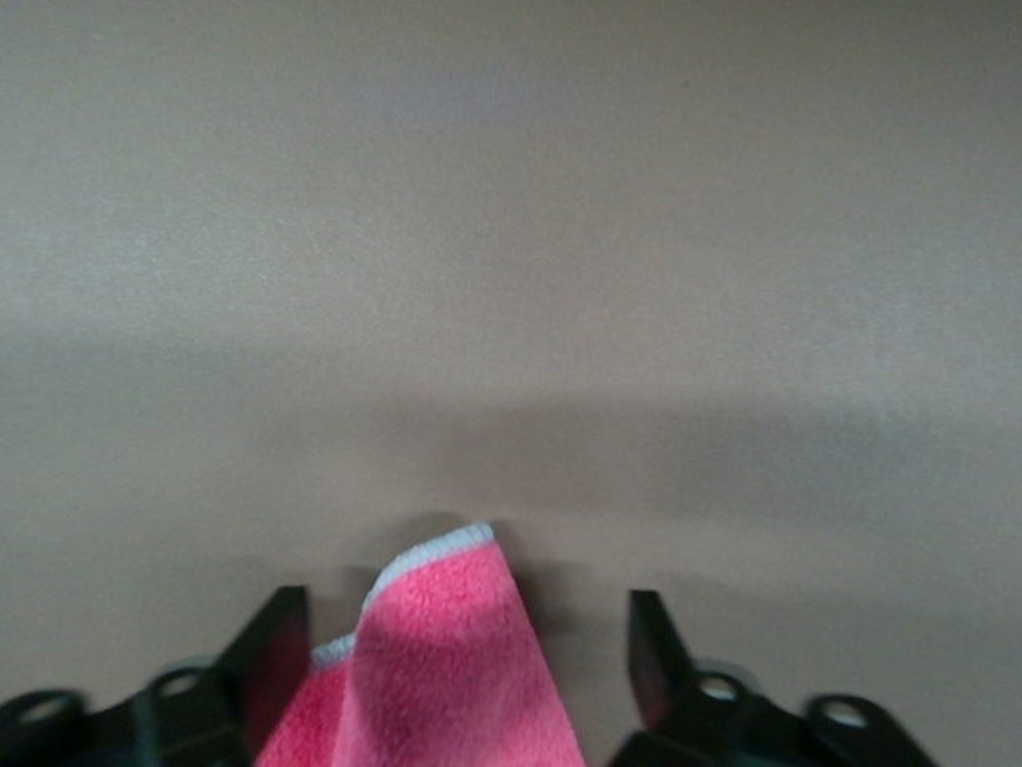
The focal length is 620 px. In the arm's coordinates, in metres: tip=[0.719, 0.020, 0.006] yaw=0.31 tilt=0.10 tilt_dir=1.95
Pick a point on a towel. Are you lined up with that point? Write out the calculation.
Towel: at (438, 683)
Going straight down, the gripper lands at: (474, 611)
Error right in the image ~ -0.007 m
Error up in the image ~ -0.007 m
Image right, in the arm's axes = (cos(yaw), sin(yaw)) = (cos(0.31), sin(0.31)) = (0.952, 0.305)
Image up, in the arm's axes = (-sin(yaw), cos(yaw)) = (-0.305, 0.952)
Move = error right * image right + error up * image up = -0.007 * (0.952, 0.305) + (-0.007) * (-0.305, 0.952) = (-0.005, -0.009) m
Goal = tip + move = (0.719, 0.020) + (-0.005, -0.009) = (0.714, 0.011) m
Length of the move = sqrt((-0.005)**2 + (-0.009)**2) = 0.010 m
Lined up (within 0.02 m)? 0.010 < 0.02, so yes
